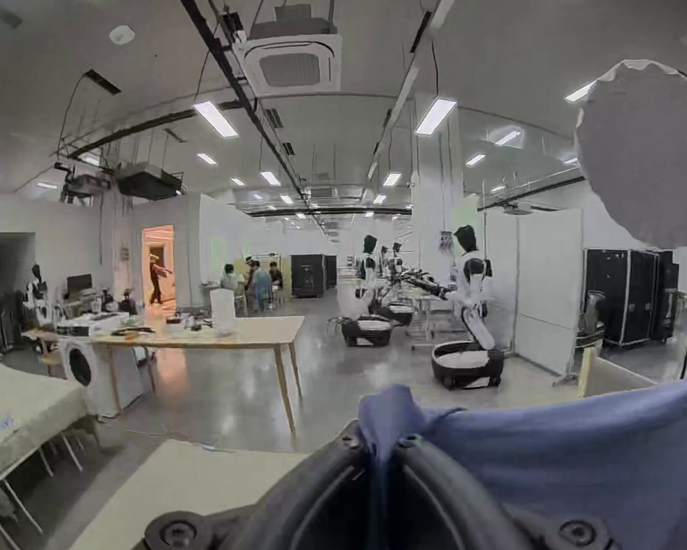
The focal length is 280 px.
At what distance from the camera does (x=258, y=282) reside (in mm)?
6520

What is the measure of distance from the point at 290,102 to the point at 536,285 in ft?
20.581

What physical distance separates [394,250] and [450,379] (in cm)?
294.2

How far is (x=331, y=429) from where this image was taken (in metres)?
1.864

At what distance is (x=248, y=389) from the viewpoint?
8.586ft

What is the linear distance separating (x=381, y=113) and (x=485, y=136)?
286.1 cm

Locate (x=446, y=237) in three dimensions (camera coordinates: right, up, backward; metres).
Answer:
(2.178, 0.832, -5.554)

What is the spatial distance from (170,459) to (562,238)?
11.474ft

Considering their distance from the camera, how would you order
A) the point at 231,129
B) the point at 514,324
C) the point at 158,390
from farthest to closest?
the point at 231,129 > the point at 514,324 > the point at 158,390

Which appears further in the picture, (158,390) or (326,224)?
(326,224)

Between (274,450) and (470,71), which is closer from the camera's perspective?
(274,450)

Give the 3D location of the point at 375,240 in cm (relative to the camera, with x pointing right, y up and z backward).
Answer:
(45.0, 49.5, -392.6)

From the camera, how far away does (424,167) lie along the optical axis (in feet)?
18.531

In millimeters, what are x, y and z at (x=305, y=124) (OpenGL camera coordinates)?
(-1088, 4024, -6703)

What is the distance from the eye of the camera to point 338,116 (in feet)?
20.719

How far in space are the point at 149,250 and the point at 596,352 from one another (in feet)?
27.971

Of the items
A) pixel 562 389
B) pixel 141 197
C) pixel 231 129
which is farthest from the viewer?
pixel 141 197

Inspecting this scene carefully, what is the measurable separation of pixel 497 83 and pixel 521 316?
186.92 inches

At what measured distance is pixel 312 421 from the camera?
199.9cm

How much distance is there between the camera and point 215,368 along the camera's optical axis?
3.201 m

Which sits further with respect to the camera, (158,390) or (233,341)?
(158,390)

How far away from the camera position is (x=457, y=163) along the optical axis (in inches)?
218.85

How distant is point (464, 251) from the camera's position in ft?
8.176
